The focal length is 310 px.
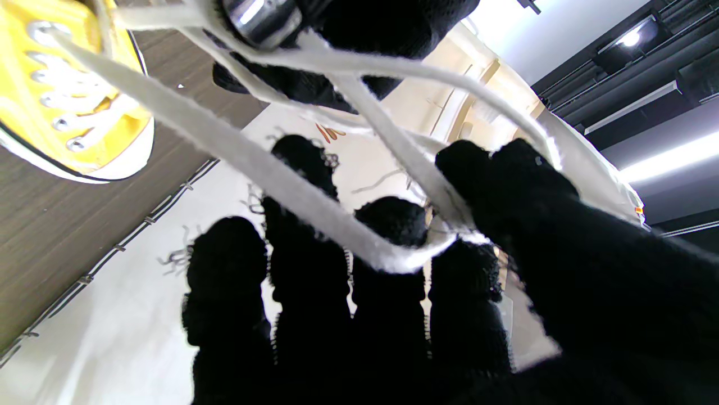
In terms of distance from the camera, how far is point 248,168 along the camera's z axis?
0.258 ft

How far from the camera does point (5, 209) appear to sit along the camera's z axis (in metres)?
0.21

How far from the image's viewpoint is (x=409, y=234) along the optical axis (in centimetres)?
8.4

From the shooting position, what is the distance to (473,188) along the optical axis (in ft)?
0.26

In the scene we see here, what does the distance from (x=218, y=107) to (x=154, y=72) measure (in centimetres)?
16.3

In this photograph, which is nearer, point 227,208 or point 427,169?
point 427,169

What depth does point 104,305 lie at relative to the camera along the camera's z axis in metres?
0.36

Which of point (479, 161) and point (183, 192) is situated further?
point (183, 192)

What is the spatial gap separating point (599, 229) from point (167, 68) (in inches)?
13.13

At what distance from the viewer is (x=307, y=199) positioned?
0.260 feet

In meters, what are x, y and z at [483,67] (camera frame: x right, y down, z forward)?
(0.363, -0.401, 0.876)

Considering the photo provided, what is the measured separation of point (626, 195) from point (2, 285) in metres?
1.32

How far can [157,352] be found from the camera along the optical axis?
1.177 ft

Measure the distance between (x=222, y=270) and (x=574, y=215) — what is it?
0.278 feet

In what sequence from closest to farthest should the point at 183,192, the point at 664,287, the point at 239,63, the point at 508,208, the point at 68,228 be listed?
the point at 664,287 < the point at 508,208 < the point at 239,63 < the point at 68,228 < the point at 183,192

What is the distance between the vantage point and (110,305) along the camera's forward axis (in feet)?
1.20

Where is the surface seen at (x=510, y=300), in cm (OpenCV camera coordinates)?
(30.8, 18.5, 61.2)

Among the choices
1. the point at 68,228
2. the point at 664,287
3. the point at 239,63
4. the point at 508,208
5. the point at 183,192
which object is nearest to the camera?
the point at 664,287

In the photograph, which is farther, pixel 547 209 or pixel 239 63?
pixel 239 63

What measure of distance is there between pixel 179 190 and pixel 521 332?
662mm

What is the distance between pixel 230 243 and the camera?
0.285ft

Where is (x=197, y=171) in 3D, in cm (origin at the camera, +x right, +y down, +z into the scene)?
(-25.3, -5.7, 48.5)
